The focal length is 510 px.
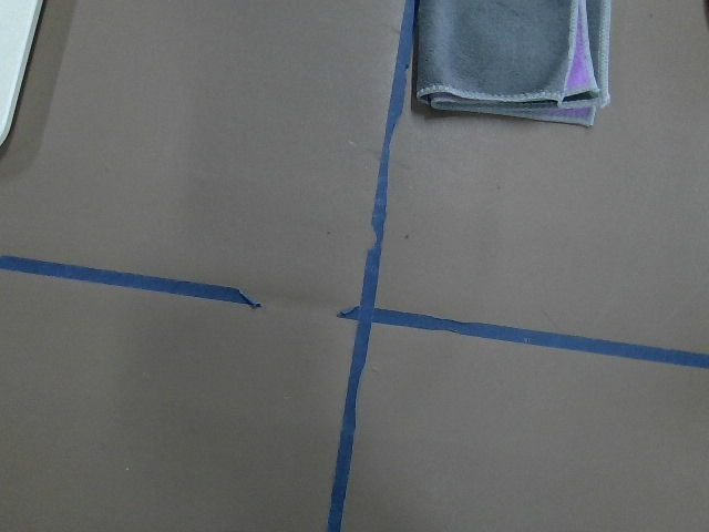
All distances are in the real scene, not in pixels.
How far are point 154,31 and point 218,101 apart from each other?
0.229 feet

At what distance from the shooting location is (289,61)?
0.367m

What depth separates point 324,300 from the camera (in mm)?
356

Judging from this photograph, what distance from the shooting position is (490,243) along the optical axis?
0.360 metres

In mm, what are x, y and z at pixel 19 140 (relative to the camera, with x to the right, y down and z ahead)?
(-238, -88, 362)

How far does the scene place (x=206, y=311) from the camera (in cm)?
35.5

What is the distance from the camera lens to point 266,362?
1.159 ft

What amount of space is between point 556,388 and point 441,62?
0.238m

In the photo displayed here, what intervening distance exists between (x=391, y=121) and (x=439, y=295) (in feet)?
0.421

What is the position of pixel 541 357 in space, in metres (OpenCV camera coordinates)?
(0.129, 0.065, 0.356)

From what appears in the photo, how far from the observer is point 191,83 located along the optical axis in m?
0.366

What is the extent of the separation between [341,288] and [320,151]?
0.323 ft

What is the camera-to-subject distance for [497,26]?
0.361 meters

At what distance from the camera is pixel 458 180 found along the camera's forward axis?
0.363 metres

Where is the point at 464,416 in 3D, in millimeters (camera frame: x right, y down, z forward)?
(75, 104, 352)

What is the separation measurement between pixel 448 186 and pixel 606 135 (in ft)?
0.394

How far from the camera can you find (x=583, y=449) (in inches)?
13.84

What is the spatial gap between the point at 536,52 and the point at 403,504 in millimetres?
325
